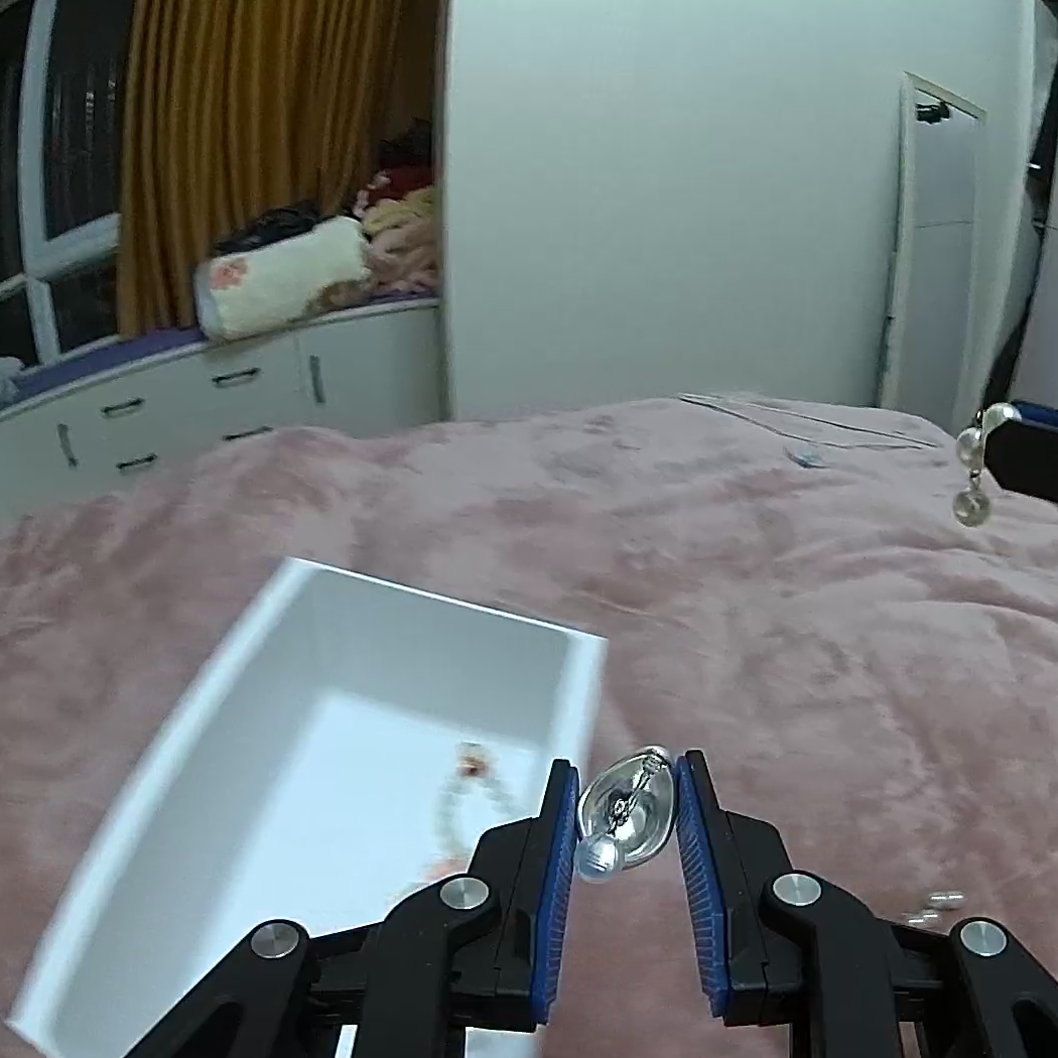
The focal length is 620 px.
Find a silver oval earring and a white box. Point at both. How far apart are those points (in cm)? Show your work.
Silver oval earring: pixel (624, 813), depth ~ 11.5 cm
White box: pixel (279, 692), depth ~ 30.5 cm
Gap in the image plane ~ 18.8 cm
Depth gap = 30.5 - 11.5 = 19.0 cm
Total distance = sqrt(gap in the image plane**2 + depth gap**2) = sqrt(18.8**2 + 19.0**2) = 26.7 cm
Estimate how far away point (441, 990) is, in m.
0.061
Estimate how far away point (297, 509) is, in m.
0.525
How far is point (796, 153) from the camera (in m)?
1.135
